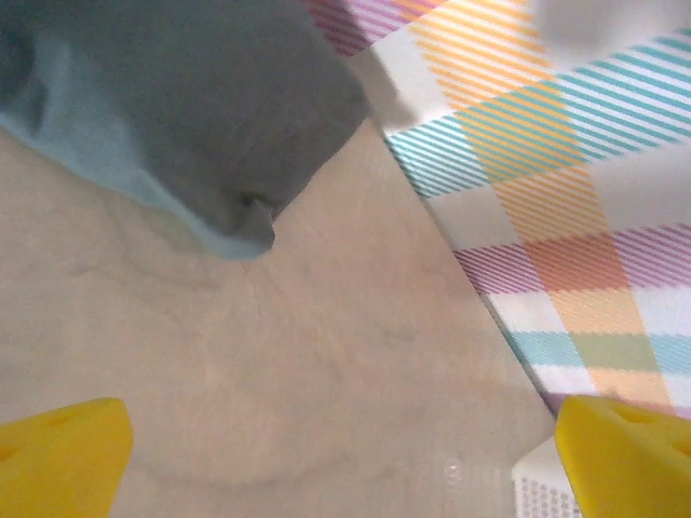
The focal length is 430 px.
How far off is the t-shirt at (184, 97) from the point at (312, 294)?

180 mm

How far off is the point at (485, 384) from the point at (373, 281)?

254 mm

How far off is the point at (622, 425) from the point at (168, 36)?

273 mm

How far off is the point at (114, 341) from the point at (358, 70)?

311 mm

How much more distant than the point at (168, 36) is the point at (373, 281)?

170 mm

